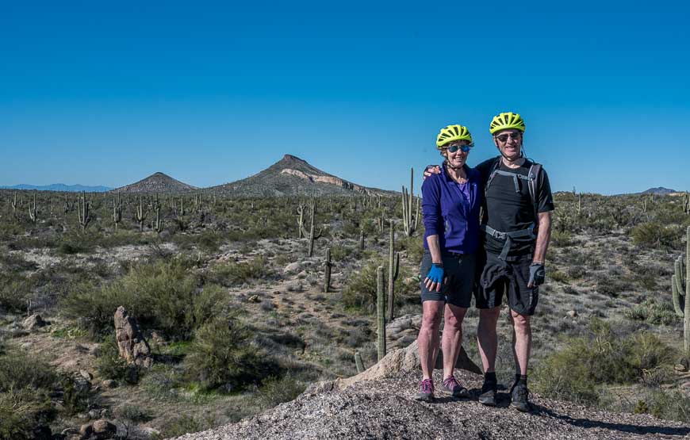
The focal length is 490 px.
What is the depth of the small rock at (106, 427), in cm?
639.5
